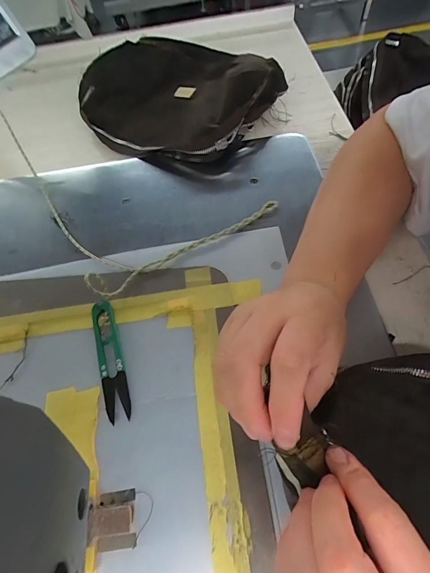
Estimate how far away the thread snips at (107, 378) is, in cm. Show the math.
Endpoints: (94, 304), (114, 424)
Actual span ~ 10.5 cm
Apparent span = sqrt((114 - 94)**2 + (424 - 304)**2) = 122 px
Focal length ~ 330 px
Depth = focal length * actual span / apparent span = 330 * 10.5 / 122 = 28.4 cm
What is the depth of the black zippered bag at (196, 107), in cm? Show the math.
Endpoints: (82, 75), (269, 108)
Actual span ~ 25.5 cm
Apparent span = sqrt((269 - 82)**2 + (108 - 75)**2) = 190 px
Depth = focal length * actual span / apparent span = 330 * 25.5 / 190 = 44.3 cm
